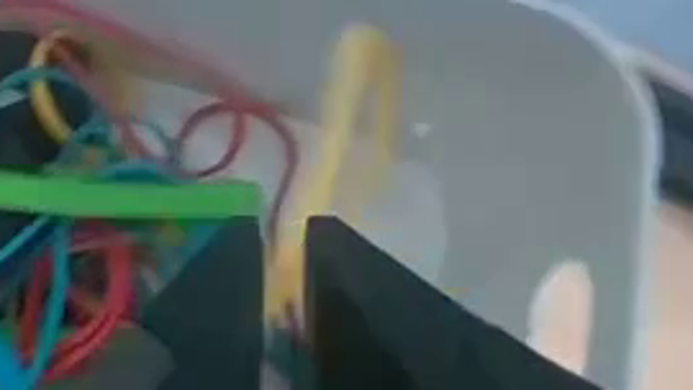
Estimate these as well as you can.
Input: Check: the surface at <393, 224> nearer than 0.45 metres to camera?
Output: Yes
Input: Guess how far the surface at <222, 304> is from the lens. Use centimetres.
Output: 7.9 centimetres
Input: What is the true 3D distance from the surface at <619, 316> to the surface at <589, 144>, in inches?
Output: 1.3 inches
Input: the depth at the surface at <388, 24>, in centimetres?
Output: 17.2 centimetres
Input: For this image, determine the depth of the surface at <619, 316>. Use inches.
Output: 5.9 inches
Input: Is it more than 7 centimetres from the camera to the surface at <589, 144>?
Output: Yes
